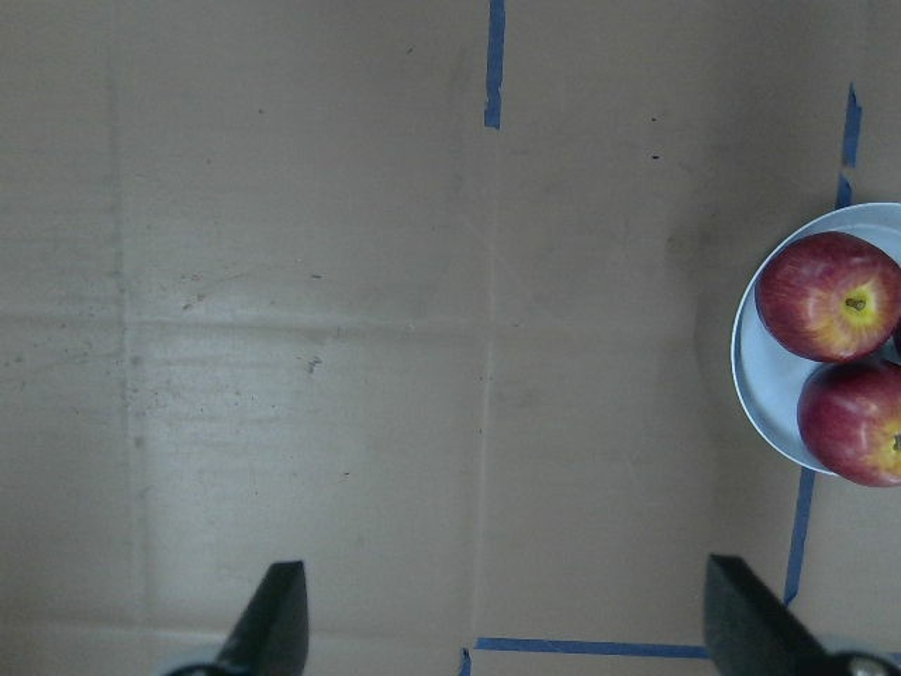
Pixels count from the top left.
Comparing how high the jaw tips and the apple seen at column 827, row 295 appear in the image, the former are lower.
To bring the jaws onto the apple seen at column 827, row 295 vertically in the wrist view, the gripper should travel 63 millimeters up.
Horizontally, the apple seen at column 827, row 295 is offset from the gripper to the right.
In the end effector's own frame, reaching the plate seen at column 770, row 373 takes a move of 206 millimeters to the right, 7 millimeters up and 290 millimeters forward.
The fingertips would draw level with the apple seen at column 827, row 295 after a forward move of 220 millimeters.
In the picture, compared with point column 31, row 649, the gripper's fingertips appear higher.
